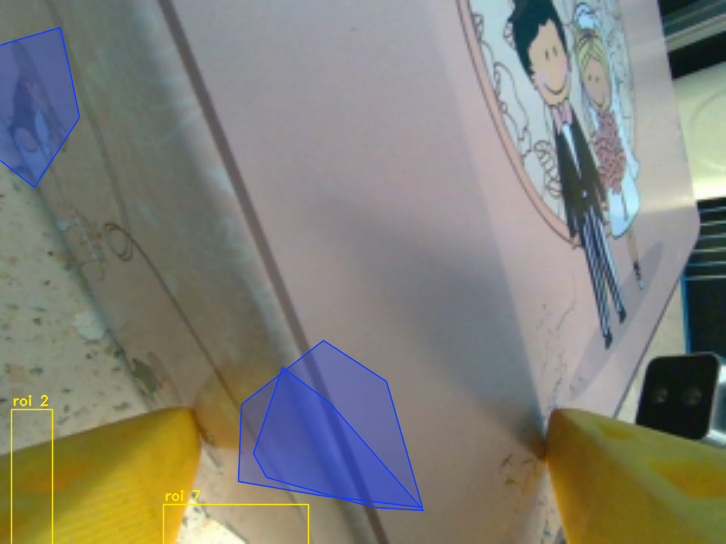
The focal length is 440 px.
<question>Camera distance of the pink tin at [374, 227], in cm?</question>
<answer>About 6 centimetres</answer>
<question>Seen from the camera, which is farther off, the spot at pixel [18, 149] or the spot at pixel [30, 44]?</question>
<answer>The spot at pixel [18, 149]</answer>
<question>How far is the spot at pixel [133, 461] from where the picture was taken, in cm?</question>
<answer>About 7 centimetres</answer>
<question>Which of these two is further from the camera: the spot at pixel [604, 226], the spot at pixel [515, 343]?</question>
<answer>The spot at pixel [604, 226]</answer>
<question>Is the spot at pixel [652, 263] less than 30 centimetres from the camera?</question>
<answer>Yes</answer>
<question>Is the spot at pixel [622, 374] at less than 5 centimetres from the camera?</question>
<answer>No</answer>
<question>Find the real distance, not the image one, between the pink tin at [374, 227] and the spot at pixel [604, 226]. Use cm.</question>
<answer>About 9 centimetres</answer>
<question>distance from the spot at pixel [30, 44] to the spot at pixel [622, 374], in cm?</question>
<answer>About 15 centimetres</answer>
